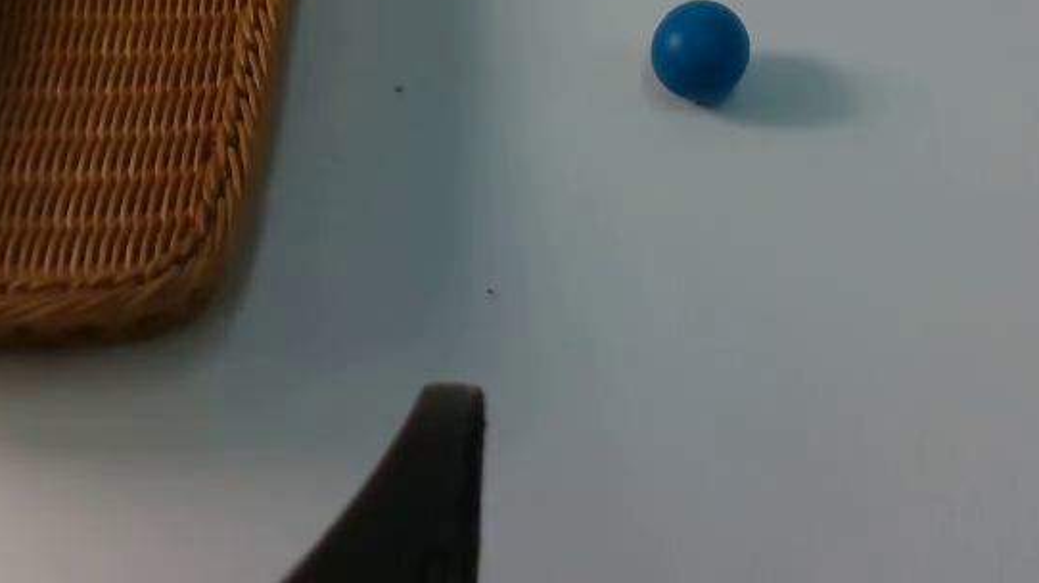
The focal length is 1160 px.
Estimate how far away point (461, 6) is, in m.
0.573
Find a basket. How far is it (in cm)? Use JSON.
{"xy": [100, 46], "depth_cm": 54.5}
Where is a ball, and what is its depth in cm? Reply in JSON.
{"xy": [698, 50], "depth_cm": 49.6}
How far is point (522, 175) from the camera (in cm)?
50.2
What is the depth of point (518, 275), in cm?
46.8
